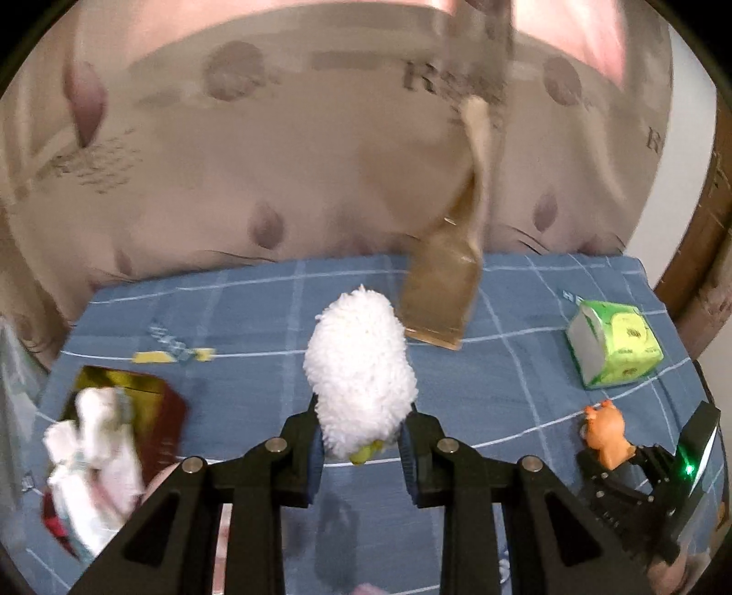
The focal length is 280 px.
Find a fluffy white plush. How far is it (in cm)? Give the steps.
Pixel: (359, 372)
Opposite edges: (310, 383), (406, 357)
Span in the image = sqrt((406 - 310)^2 + (383 - 357)^2) = 99 px
Actual span ≈ 3.6 cm
Distance = focal length * actual span / span in the image = 280 * 3.6 / 99 = 10.2 cm
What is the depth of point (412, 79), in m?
0.231
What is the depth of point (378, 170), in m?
0.325
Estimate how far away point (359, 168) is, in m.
0.321
